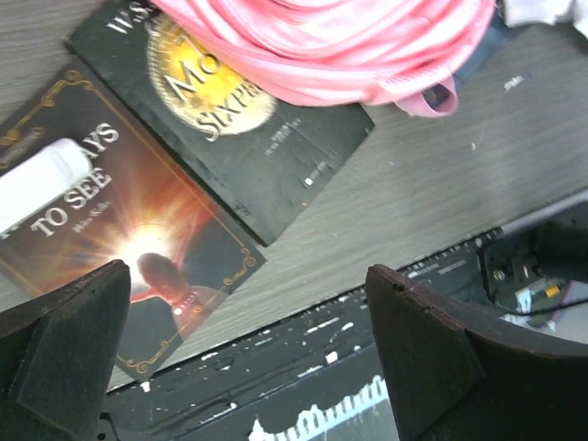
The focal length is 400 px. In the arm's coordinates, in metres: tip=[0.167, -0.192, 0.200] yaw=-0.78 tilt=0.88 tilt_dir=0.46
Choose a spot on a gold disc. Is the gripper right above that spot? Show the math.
Gold disc: at (231, 101)
Spot straight below the gripper: (169, 233)
Error right in the image: about 0.048 m
Error up in the image: about 0.104 m
Image right, in the arm's axes = (cos(yaw), sin(yaw)) = (cos(-0.78), sin(-0.78)) = (0.711, -0.703)
Image up, in the arm's axes = (-sin(yaw), cos(yaw)) = (0.703, 0.711)
Move = error right * image right + error up * image up = 0.048 * (0.711, -0.703) + 0.104 * (0.703, 0.711) = (0.107, 0.040) m
Goal = tip + move = (0.167, -0.192) + (0.107, 0.040) = (0.274, -0.152) m
Length of the move = sqrt(0.107^2 + 0.040^2) = 0.114 m
Lined up (within 0.02 m)? 0.114 >= 0.02, so no
